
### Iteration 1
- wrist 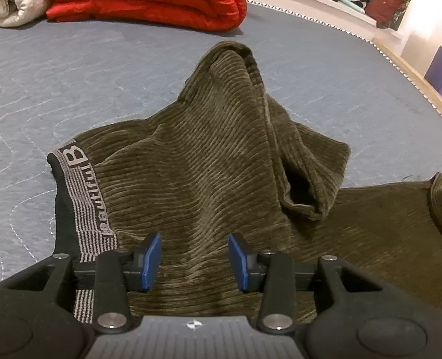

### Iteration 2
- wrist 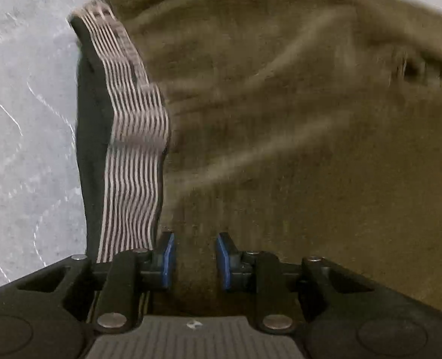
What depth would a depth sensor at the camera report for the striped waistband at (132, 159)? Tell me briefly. About 16.3 cm.
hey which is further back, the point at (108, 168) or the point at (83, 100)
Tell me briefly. That would be the point at (83, 100).
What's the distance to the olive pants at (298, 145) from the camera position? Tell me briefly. Roughly 19.1 cm from the viewpoint.
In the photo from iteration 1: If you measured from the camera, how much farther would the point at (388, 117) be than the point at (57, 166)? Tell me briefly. Depth difference is 33.6 cm.
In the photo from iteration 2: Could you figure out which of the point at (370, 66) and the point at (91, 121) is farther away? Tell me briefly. the point at (370, 66)
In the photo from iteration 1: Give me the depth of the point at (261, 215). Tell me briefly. 23.3 cm or so.
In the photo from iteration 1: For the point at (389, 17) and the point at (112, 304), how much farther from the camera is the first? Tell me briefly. About 92.6 cm.
